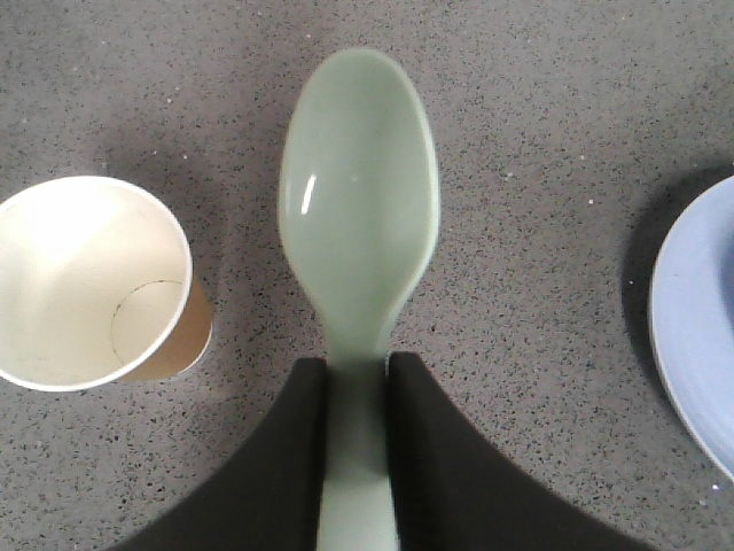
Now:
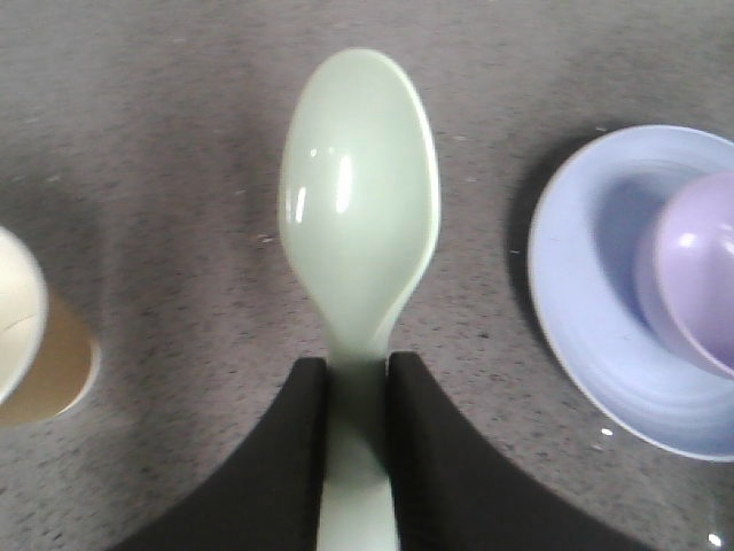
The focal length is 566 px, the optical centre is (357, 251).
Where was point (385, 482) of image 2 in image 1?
moved
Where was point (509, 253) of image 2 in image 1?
[625, 282]
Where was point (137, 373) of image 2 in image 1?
[243, 351]
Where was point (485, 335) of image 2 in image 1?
[592, 365]
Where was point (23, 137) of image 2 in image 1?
[162, 115]
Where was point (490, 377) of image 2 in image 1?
[593, 409]
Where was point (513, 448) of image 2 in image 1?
[611, 487]
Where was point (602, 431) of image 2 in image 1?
[711, 485]
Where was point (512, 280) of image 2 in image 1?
[625, 311]
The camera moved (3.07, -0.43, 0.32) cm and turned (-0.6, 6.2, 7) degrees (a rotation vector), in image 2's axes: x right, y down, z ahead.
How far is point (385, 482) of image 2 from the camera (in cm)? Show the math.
Match in image 1: it moved, so can't triangulate
Depth ≈ 11.5 cm
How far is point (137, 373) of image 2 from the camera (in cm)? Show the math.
Match in image 1: (243, 351)
Lens distortion: small
Without the rotation = (243, 351) rotated by (0.6, -6.2, -7) degrees = (191, 365)
Shift in x = 191 - 137 = 54 px
Pixels from centre = 191 - 357 = -166 px
Depth = (focal length × move right - pixels from centre × move ahead) / shift = (566 × 3.07 - (-166) × 0.32) / 54 = (1737.62 - (-53.12)) / 54 = 1790.74 / 54 = 33.2 cm
